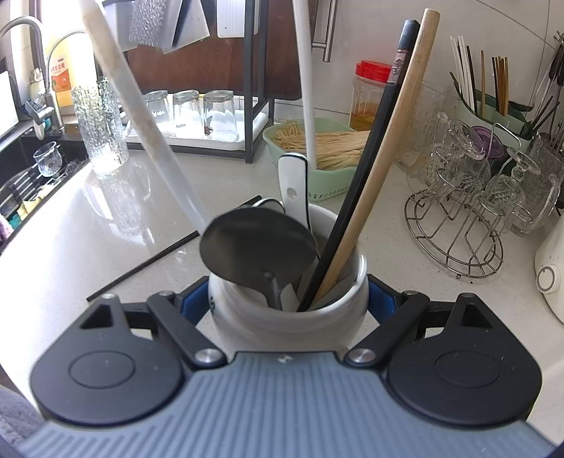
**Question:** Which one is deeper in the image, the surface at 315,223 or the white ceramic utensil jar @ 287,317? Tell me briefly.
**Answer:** Probably the surface at 315,223.

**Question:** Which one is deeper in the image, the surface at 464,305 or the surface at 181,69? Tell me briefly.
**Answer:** Probably the surface at 181,69.

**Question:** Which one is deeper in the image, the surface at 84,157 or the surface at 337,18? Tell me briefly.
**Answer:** Probably the surface at 84,157.

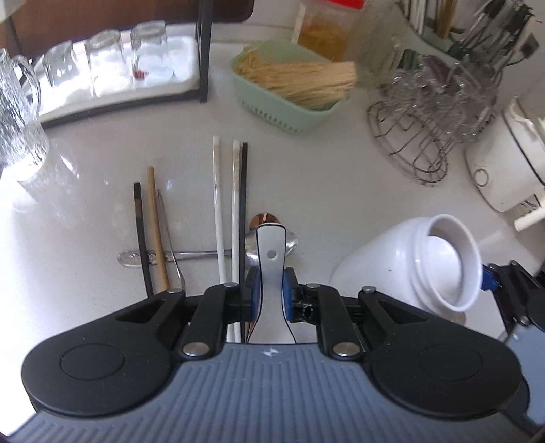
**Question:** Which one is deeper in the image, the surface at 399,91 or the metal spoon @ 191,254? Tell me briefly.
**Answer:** Probably the surface at 399,91.

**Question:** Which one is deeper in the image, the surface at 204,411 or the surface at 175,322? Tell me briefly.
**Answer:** Probably the surface at 175,322.

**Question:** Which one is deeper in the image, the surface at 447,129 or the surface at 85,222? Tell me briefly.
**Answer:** Probably the surface at 447,129.

